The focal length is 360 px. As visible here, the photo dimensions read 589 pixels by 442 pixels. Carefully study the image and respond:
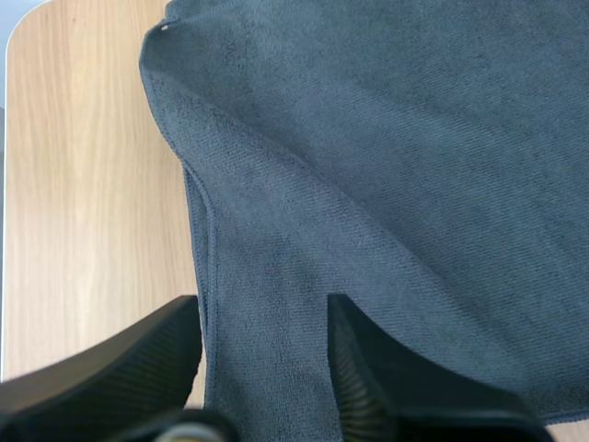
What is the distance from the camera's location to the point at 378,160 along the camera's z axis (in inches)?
9.30

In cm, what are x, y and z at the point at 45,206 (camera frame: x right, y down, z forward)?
(-19.0, -0.9, 26.5)

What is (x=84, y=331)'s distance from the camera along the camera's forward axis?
24.1 cm

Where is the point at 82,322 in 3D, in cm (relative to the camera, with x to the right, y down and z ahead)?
(-14.9, 7.1, 24.2)

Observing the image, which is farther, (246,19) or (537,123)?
(246,19)

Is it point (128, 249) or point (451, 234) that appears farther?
point (128, 249)

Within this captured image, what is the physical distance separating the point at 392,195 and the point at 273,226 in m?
0.080

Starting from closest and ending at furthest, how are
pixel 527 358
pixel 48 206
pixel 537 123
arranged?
pixel 527 358 < pixel 537 123 < pixel 48 206

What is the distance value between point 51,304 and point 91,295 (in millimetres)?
31

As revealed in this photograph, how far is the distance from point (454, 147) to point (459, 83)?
1.89 inches

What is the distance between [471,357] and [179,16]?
31.7 cm

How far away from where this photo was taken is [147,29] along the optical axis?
0.949 ft

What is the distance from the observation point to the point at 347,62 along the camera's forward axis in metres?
0.254

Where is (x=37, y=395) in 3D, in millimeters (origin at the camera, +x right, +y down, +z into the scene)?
(-39, 26, 52)

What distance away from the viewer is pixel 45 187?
26.8cm

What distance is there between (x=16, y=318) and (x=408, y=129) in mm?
301

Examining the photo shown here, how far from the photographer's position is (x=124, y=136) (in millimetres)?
270

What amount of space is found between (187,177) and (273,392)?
0.155m

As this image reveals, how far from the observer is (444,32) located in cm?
25.2

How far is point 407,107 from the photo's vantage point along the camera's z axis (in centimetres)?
24.2

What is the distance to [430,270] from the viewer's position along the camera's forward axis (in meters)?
0.220

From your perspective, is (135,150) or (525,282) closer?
(525,282)

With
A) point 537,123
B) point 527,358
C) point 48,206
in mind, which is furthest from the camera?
point 48,206
